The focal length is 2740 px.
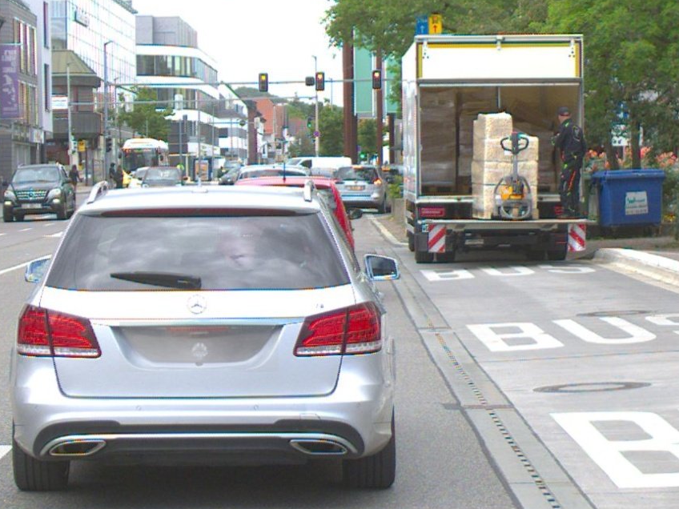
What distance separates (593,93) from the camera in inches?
1926

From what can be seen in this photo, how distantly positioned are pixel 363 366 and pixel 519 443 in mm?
3567

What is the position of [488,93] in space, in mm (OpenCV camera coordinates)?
(2590, -2781, 47719)

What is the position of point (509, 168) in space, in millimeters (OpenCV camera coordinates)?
(2487, -1251, 40267)

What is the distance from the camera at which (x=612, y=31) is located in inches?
1877

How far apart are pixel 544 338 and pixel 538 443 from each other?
8825 millimetres

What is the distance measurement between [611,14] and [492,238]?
7.26 meters

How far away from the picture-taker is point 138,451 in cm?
1184

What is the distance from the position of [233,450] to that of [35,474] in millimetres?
1297

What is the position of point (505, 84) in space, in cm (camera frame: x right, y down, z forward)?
(288, -293, 4771)

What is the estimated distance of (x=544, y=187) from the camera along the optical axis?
40069mm

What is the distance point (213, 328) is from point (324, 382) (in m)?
0.54

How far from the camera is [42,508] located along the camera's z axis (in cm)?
1257

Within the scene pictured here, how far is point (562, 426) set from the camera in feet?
53.7

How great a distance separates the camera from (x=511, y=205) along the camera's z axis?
40.3m

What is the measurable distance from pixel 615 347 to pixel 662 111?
32230mm

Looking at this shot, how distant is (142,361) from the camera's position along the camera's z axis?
1191 centimetres

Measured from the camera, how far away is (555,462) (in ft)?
47.9
